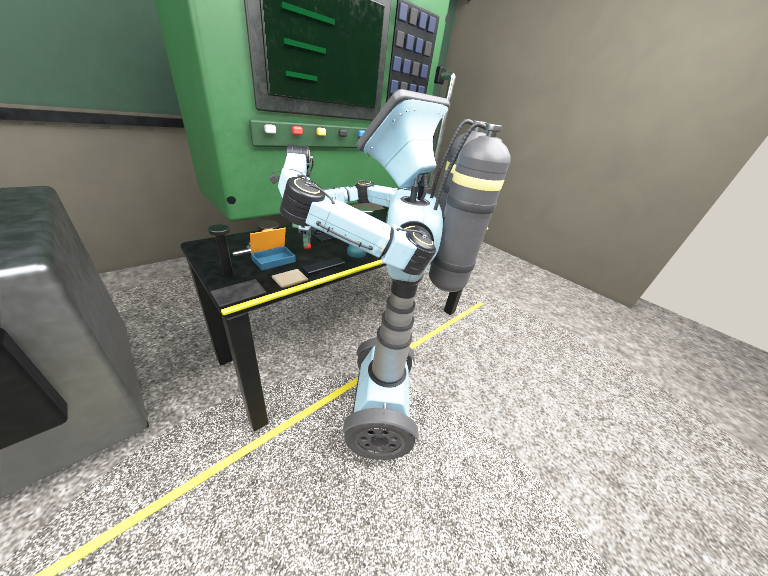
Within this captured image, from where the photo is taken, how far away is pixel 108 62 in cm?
185.0

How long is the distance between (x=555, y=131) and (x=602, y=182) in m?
0.740

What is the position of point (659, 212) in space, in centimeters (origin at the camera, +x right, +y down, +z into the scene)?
(258.0, -70.7, 261.1)

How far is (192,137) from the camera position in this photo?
1616mm

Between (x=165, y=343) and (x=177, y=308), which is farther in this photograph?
(x=177, y=308)

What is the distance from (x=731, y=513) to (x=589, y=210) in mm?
2574

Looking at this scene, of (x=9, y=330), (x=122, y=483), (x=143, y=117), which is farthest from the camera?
(x=143, y=117)

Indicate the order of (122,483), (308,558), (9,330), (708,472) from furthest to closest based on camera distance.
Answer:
(708,472) → (122,483) → (308,558) → (9,330)

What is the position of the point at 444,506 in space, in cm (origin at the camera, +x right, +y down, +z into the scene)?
(27.8, 100.4, 128.1)

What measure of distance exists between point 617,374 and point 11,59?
14.585ft

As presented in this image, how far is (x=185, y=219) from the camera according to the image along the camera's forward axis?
2.568 meters

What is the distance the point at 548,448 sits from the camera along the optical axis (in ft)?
5.166

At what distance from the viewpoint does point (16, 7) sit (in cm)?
154.9

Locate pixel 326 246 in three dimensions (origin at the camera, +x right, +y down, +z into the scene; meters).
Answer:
(-0.307, -0.222, 1.489)

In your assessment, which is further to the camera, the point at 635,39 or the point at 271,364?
the point at 635,39

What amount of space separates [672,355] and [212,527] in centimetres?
345.6

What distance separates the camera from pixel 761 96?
6.707 ft

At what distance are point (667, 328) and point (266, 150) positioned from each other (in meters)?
3.829

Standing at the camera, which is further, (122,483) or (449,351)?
(449,351)

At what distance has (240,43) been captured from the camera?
4.031 ft

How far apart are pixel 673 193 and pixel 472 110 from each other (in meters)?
2.322

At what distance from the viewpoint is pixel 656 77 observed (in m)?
2.385

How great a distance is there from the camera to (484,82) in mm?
3393
